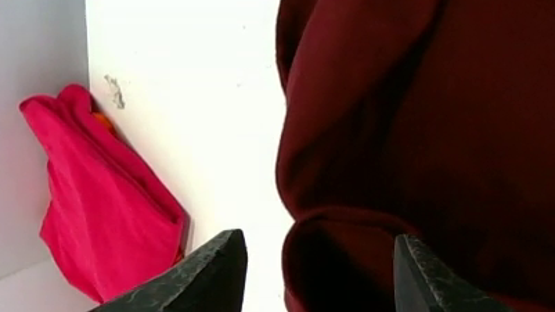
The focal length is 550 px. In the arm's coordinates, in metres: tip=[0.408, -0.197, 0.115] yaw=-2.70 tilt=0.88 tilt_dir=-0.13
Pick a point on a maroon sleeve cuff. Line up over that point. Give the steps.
Maroon sleeve cuff: at (348, 311)
Going straight down, the gripper lands at: (499, 152)
Gap right in the image ~ -0.023 m
Gap up in the image ~ -0.055 m
Image right, in the arm's axes = (cos(yaw), sin(yaw)) = (cos(-2.70), sin(-2.70)) = (-0.904, -0.427)
Image up, in the arm's axes = (-sin(yaw), cos(yaw)) = (0.427, -0.904)
Move = gap right * image right + gap up * image up = -0.023 * (-0.904, -0.427) + (-0.055) * (0.427, -0.904) = (-0.003, 0.060) m
Target = tip + move = (0.408, -0.197) + (-0.003, 0.060) = (0.405, -0.137) m
Distance to move = sqrt((-0.003)**2 + 0.060**2) = 0.060 m
Lined up already (within 0.02 m)? 0.060 >= 0.02, so no
